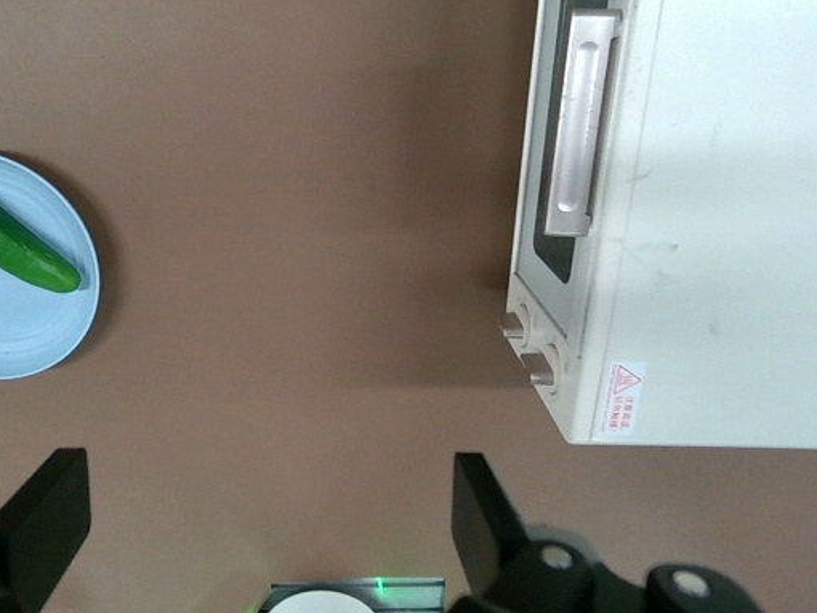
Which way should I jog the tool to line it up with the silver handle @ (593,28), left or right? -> right
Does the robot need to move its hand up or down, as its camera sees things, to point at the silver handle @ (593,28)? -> up
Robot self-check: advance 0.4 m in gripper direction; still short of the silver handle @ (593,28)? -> No.
